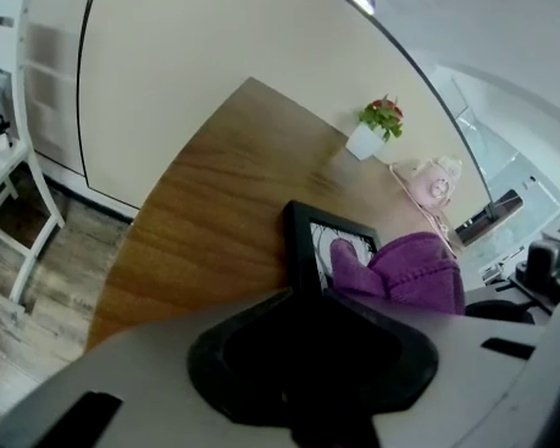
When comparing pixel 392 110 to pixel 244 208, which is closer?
pixel 244 208

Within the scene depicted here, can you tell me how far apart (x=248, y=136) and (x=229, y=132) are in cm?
2.3

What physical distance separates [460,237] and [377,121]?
5.104 feet

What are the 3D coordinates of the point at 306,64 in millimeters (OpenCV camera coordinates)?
(49, -350, 311)

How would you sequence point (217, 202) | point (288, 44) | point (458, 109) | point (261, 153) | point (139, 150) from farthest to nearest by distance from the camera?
point (458, 109)
point (139, 150)
point (288, 44)
point (261, 153)
point (217, 202)

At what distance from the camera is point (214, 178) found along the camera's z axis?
0.14 m

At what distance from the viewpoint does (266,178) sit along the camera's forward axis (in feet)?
0.57

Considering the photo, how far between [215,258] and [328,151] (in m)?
0.27

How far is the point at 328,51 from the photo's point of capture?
11.24 inches

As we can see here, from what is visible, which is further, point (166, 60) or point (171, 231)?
point (166, 60)

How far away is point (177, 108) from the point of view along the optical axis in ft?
1.27

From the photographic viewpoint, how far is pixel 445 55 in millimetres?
1401

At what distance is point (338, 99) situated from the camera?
1.213ft

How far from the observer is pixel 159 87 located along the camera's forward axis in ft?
1.14

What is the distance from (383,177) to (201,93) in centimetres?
49.7

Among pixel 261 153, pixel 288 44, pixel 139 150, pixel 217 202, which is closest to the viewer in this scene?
pixel 217 202

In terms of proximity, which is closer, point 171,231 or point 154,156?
point 171,231

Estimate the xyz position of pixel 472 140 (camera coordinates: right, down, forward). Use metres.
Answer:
(4.074, -1.671, 2.380)

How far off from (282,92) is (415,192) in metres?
0.46

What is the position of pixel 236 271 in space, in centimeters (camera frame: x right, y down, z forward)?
(-2.7, 2.9, 11.0)

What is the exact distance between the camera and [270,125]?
24.4cm

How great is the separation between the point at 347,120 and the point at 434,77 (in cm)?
350.0

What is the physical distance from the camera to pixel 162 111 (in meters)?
0.39
